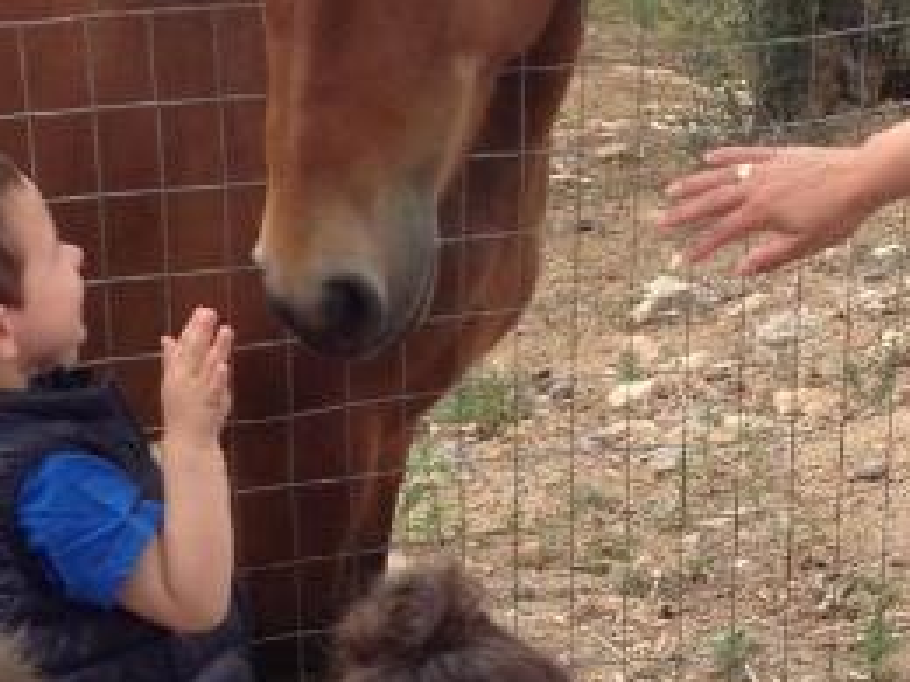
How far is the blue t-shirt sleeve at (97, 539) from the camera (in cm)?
232.6
